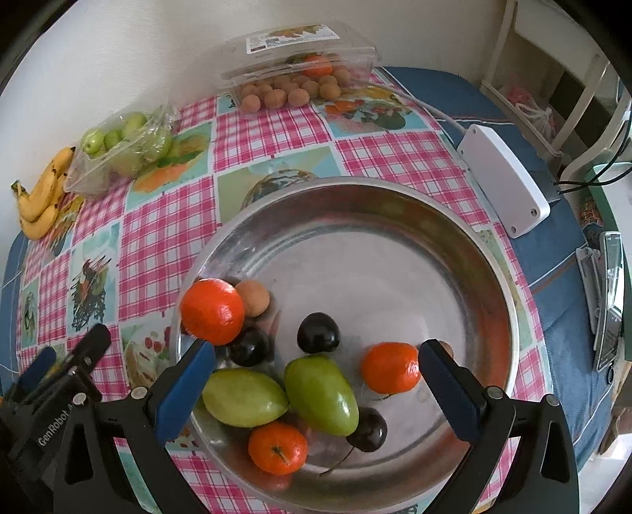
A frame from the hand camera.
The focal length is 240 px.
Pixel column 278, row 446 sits 0.11 m from the camera.
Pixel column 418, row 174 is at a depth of 0.20 m.
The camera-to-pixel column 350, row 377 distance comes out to 0.15 m.
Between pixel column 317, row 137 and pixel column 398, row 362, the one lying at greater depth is pixel column 317, row 137.
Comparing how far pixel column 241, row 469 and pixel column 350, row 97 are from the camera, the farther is pixel column 350, row 97.
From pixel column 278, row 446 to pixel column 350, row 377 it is 0.07 m.
